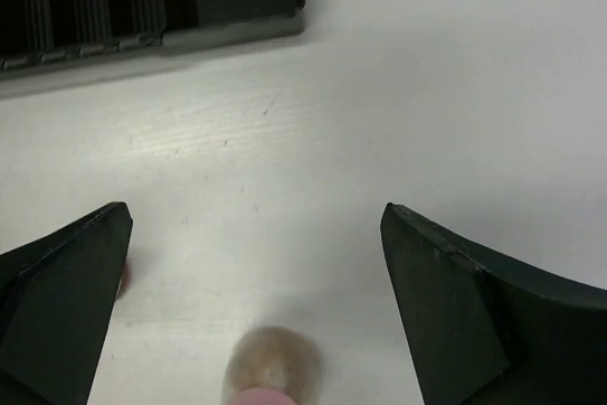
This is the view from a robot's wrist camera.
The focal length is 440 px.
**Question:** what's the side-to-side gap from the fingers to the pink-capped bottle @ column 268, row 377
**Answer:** right 0.9 cm

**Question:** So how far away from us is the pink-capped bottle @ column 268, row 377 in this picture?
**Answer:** 24.3 cm

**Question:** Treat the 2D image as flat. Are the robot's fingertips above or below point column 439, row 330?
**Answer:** above

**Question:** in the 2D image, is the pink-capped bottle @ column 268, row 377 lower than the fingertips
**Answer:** yes

